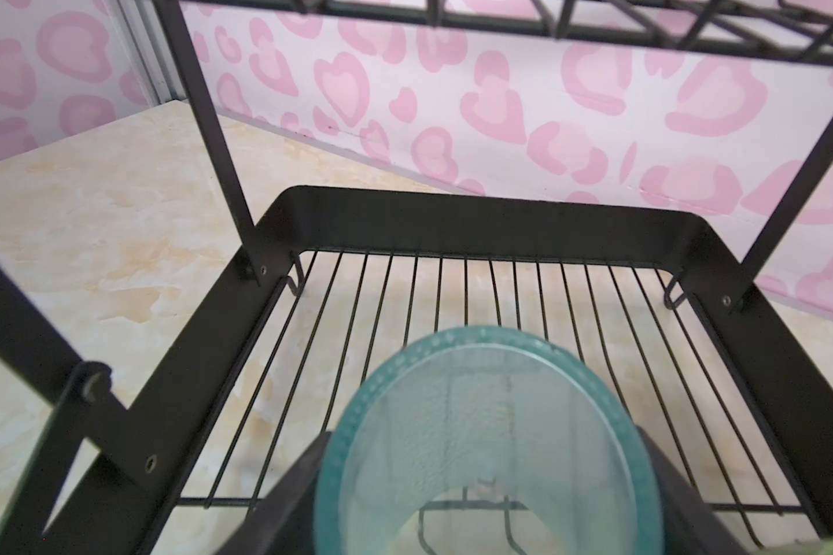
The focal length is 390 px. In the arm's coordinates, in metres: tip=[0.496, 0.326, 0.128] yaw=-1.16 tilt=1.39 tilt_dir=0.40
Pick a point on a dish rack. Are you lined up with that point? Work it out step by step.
Dish rack: pixel (649, 261)
Going straight down, the gripper lands: below the picture
Offset right in the picture ~ 0.133 m
Offset up in the picture ~ 0.172 m
Picture right, in the arm's axes = (cos(yaw), sin(yaw)) = (cos(-1.16), sin(-1.16)) = (0.399, -0.917)
Picture up, in the arm's axes = (-sin(yaw), cos(yaw)) = (0.917, 0.399)
Move = offset right * picture right + offset up * picture up = 0.133 * (0.399, -0.917) + 0.172 * (0.917, 0.399) = (0.211, -0.053) m
Target = tip + move = (0.496, 0.326) + (0.211, -0.053) = (0.707, 0.273) m
Distance to move = sqrt(0.211**2 + (-0.053)**2) = 0.218 m
Lined up (within 0.02 m)? 0.218 >= 0.02, so no
